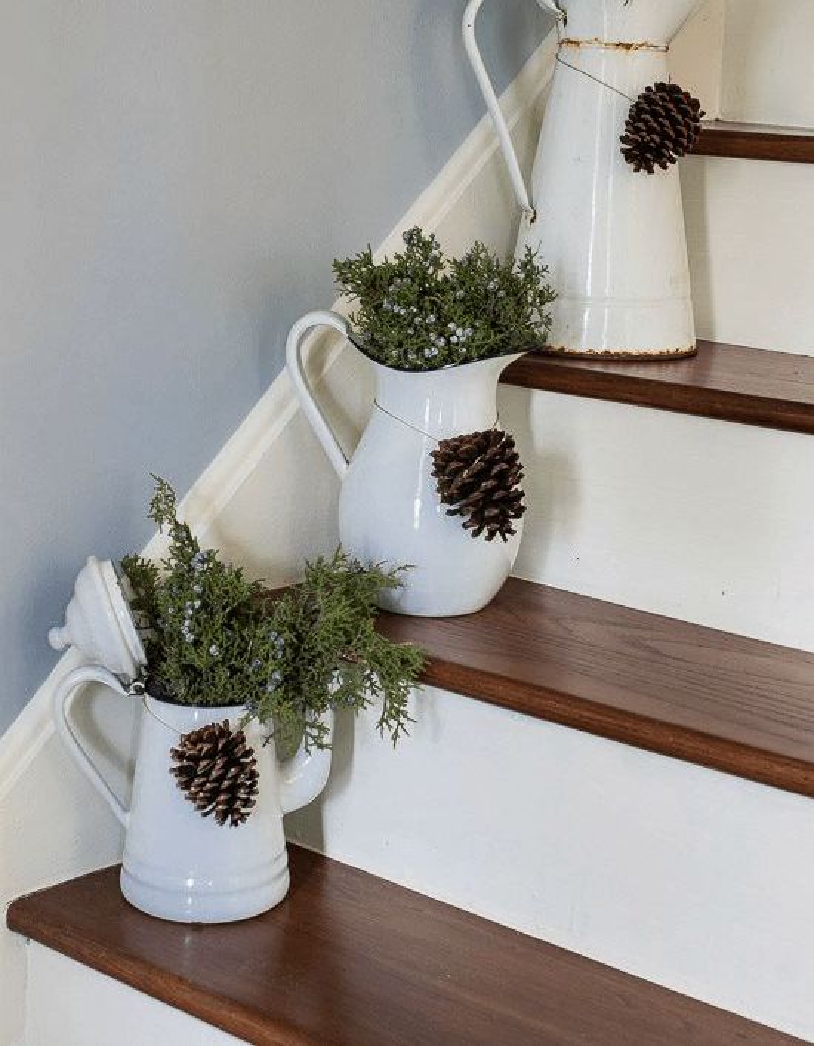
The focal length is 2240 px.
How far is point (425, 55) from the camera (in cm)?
190.9
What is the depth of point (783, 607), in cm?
175.6
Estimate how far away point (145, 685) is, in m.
1.691
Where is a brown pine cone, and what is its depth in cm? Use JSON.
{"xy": [481, 481], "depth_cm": 171.1}
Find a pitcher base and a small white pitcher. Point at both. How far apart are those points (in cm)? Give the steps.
Pitcher base: pixel (203, 900), depth ≈ 169.2 cm
Small white pitcher: pixel (159, 808), depth ≈ 169.3 cm
Gap across the image ≈ 7.7 cm
Depth gap = 169.3 − 169.2 = 0.1 cm
Total distance = √(gap across the image² + depth gap²) = √(7.7² + 0.1²) = 7.7 cm
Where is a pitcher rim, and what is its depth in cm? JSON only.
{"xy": [432, 369], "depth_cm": 173.3}
